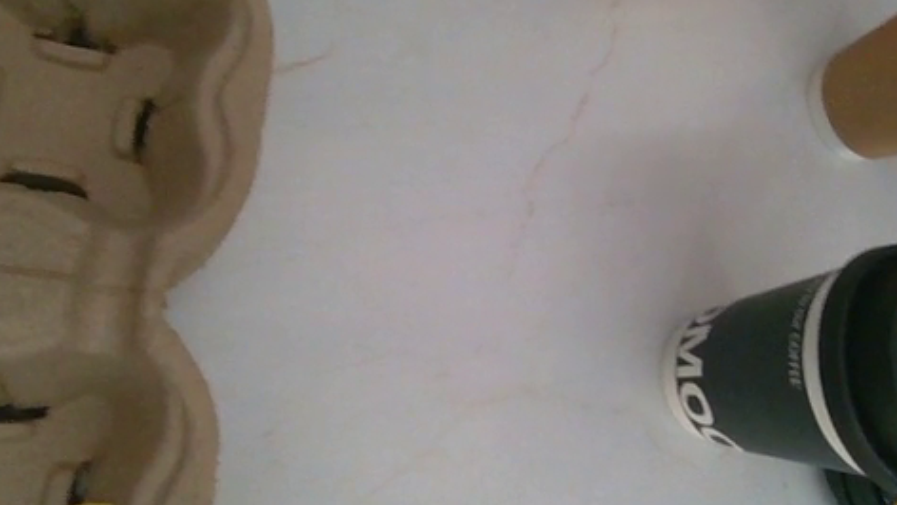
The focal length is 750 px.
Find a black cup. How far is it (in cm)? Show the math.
Location: (875, 369)
Opposite edges: (806, 279), (886, 492)
Size in pixels = sqrt((886 - 806)^2 + (492 - 279)^2) = 228 px
Physical size: about 7.8 cm
Depth = focal length * physical size / size in pixels = 750 * 7.8 / 228 = 25.7 cm
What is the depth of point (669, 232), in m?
0.364
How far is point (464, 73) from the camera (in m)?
0.328
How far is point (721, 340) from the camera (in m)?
0.308
